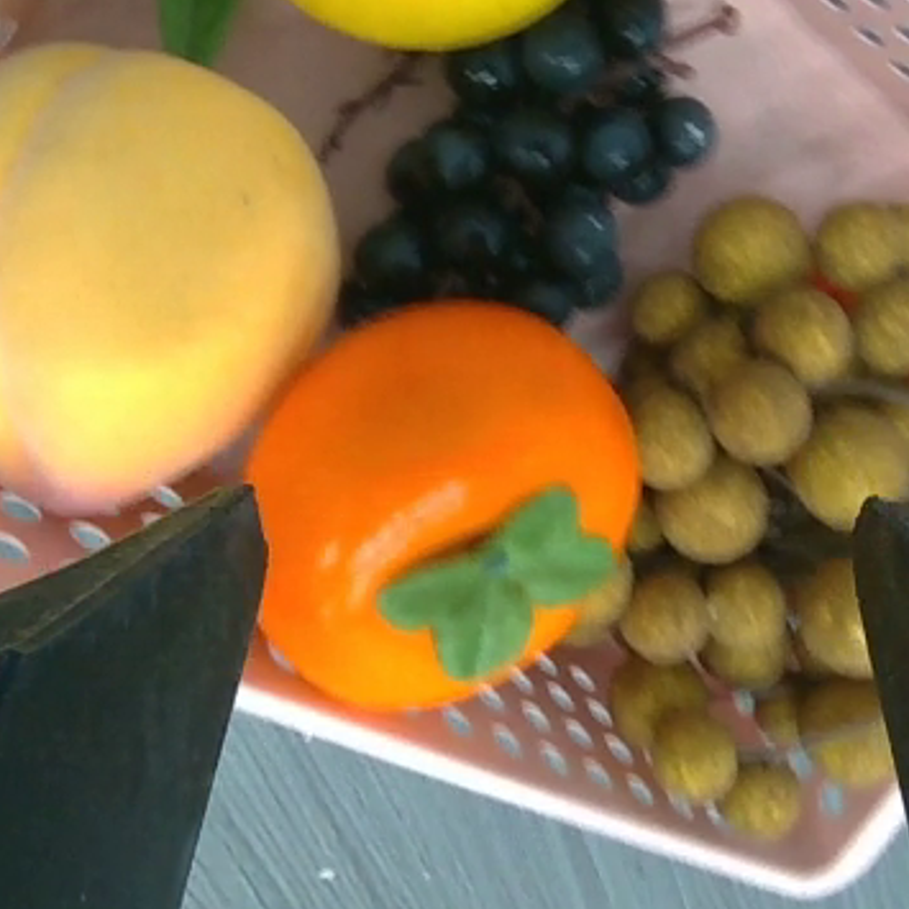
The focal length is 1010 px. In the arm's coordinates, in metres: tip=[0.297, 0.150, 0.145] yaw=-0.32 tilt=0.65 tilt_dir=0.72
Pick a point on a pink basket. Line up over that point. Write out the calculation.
Pink basket: pixel (905, 62)
Where the gripper would land: (495, 442)
Error right in the picture ≈ 0.133 m
Error up in the picture ≈ 0.064 m
Picture right, in the arm's axes = (cos(yaw), sin(yaw)) = (cos(-0.32), sin(-0.32)) = (0.949, -0.315)
Picture up, in the arm's axes = (-sin(yaw), cos(yaw)) = (0.315, 0.949)
Move = error right × picture right + error up × picture up = 0.133 × (0.949, -0.315) + 0.064 × (0.315, 0.949) = (0.146, 0.019) m
Target = tip + move = (0.297, 0.150) + (0.146, 0.019) = (0.443, 0.169) m
Distance to move = √(0.146² + 0.019²) = 0.147 m
Lined up before moving (within 0.02 m)? 0.147 ≥ 0.02, so no
